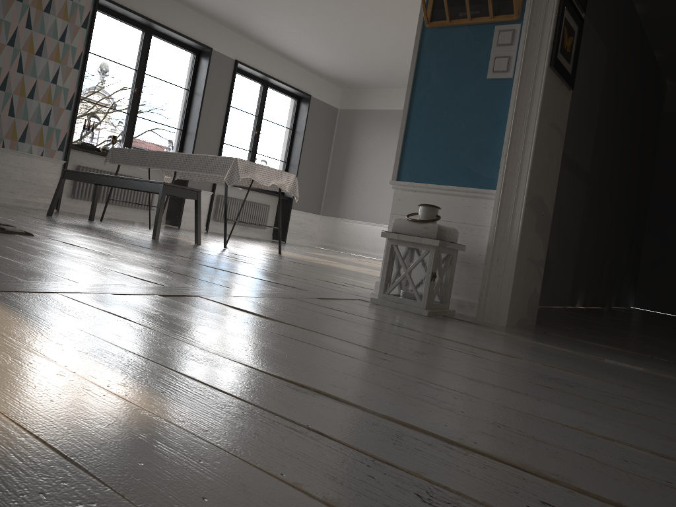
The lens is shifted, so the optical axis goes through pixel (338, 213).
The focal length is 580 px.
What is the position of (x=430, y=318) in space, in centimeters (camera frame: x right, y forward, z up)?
(38, 238, -43)

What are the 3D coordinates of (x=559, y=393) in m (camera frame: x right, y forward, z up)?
(0.50, 1.33, -0.41)

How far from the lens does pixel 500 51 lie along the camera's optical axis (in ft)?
9.03

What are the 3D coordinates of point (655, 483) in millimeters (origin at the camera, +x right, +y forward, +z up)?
(446, 820, -379)

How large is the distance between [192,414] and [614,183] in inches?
235

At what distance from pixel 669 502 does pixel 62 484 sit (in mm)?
723

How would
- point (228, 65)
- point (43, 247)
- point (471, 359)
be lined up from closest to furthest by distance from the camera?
point (471, 359) → point (43, 247) → point (228, 65)

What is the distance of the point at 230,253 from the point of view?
451 cm

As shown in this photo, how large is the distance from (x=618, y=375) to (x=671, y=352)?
1189 mm

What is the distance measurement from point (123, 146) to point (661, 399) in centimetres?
732

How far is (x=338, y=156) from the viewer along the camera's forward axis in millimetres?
10816

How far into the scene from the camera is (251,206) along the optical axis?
9.67 m

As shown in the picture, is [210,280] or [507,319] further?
[507,319]

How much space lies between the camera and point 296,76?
9.91 m

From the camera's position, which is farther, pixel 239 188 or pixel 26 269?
pixel 239 188

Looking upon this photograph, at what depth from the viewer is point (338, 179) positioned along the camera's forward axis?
10755 millimetres

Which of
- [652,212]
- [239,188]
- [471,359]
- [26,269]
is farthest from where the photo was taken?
[239,188]

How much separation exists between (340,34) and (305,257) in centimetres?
355

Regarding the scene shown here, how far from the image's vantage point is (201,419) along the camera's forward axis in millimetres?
769

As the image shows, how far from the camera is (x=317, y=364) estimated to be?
3.91 ft

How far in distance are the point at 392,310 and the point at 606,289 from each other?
460 centimetres

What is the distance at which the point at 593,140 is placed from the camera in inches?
200

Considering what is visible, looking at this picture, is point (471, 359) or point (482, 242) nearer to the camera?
point (471, 359)
